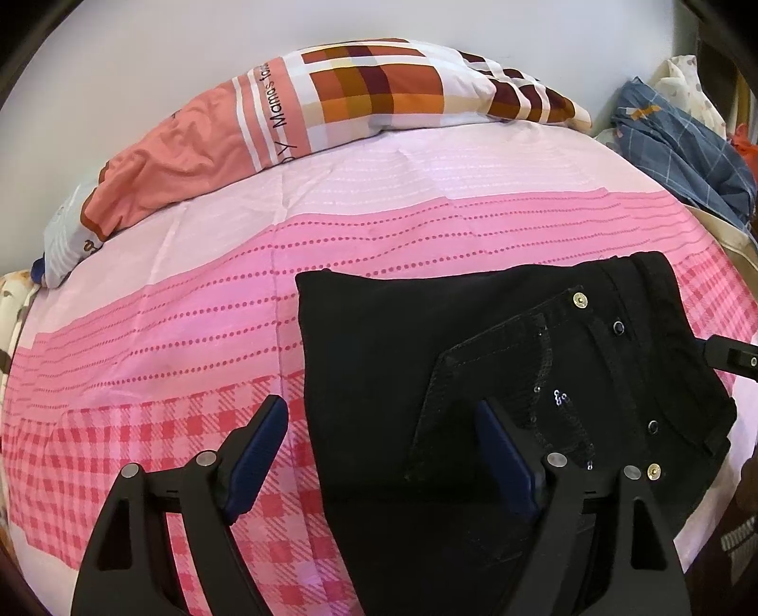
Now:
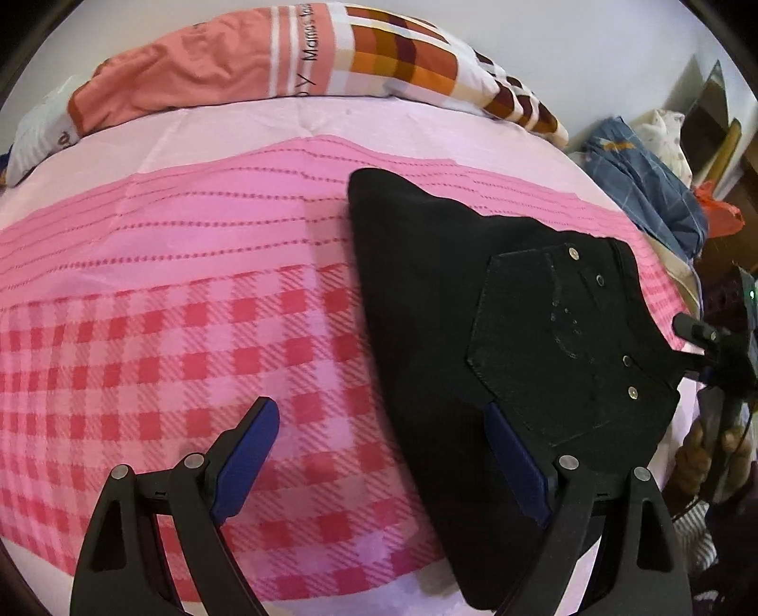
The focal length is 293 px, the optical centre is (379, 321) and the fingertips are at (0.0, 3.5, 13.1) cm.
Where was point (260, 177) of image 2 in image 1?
[235, 284]
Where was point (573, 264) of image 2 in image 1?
[577, 317]
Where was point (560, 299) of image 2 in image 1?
[547, 380]
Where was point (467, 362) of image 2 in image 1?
[403, 478]
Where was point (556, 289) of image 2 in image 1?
[544, 366]
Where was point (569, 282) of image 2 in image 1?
[566, 349]
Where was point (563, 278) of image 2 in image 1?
[557, 346]
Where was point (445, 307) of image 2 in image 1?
[379, 428]
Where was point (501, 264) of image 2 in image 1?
[455, 360]
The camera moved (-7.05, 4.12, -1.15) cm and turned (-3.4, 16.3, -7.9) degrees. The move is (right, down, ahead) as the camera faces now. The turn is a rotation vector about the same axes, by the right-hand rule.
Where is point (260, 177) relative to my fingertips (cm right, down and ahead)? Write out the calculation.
Same point in image 1: (235, 284)
Lens distortion: significant, but it mostly cancels in the depth
Without the rotation = (235, 284) rotated by (3.4, -16.3, 7.9) degrees = (118, 226)
Disparity in x = 118 - 260 = -142 px
Pixels from centre = 118 - 379 = -261 px
Depth = (focal length * move right - pixels from centre * move ahead) / disparity = (293 * (-7.05) - (-261) * (-1.15)) / (-142) = (-2065.65 - 300.15) / (-142) = -2365.8 / (-142) = 16.7 cm
Right of the camera: about -8.0 cm
Down from the camera: about -9.6 cm
From the fingertips = (right, down, depth) - fingertips = (-8.0, -9.6, 16.7) - (0.0, 3.5, 13.1) = (-8.0, -13.1, 3.6) cm
Between the fingers? no
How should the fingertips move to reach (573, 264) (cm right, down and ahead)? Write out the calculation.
Same point in image 1: (577, 317)
Lens distortion: too large to triangulate
Depth: about 17.0 cm
Right of the camera: about 13.6 cm
Down from the camera: about -4.0 cm
From the fingertips = (right, down, depth) - fingertips = (13.6, -4.0, 17.0) - (0.0, 3.5, 13.1) = (13.6, -7.5, 3.9) cm
Between the fingers? no
